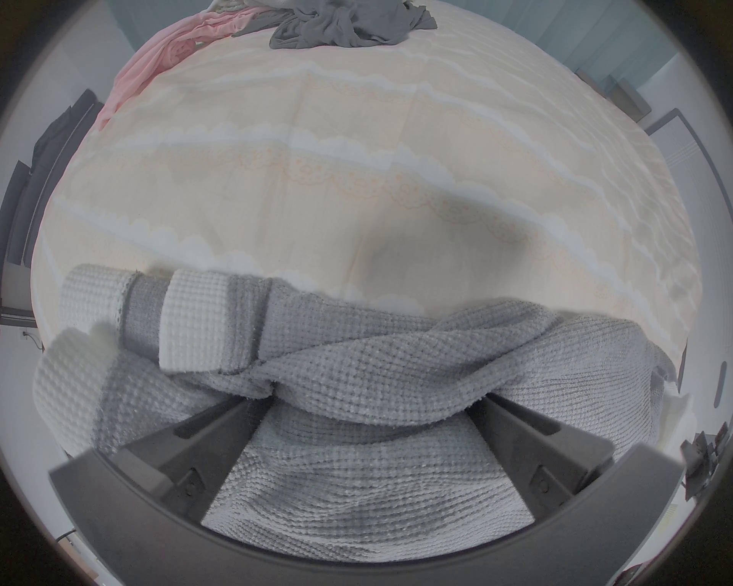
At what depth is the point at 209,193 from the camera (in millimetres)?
85

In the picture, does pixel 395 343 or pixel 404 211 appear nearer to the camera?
pixel 395 343

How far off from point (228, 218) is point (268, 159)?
3.9cm

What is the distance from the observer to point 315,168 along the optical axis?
0.295ft

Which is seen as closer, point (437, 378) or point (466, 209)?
point (437, 378)

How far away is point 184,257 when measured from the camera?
0.080 metres

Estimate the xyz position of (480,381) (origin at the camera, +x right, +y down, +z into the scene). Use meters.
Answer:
(0.042, 0.033, 0.062)

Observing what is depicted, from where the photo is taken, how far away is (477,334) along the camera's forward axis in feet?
0.227

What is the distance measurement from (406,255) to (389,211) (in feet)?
0.075

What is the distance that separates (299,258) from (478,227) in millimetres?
92

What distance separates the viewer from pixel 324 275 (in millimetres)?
86

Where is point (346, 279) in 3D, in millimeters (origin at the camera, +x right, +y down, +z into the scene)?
(-8, -6, 86)

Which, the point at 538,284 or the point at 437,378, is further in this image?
the point at 538,284

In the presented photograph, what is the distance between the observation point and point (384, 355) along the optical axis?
6.6 cm

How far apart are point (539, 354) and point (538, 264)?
0.192 feet

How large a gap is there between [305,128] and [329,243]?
7.6cm

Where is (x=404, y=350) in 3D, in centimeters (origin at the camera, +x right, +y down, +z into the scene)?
(1.4, 2.0, 6.6)

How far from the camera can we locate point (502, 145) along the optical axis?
101mm

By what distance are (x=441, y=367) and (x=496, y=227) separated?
0.082 meters

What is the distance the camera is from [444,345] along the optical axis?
0.220ft

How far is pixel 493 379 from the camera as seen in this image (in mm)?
62
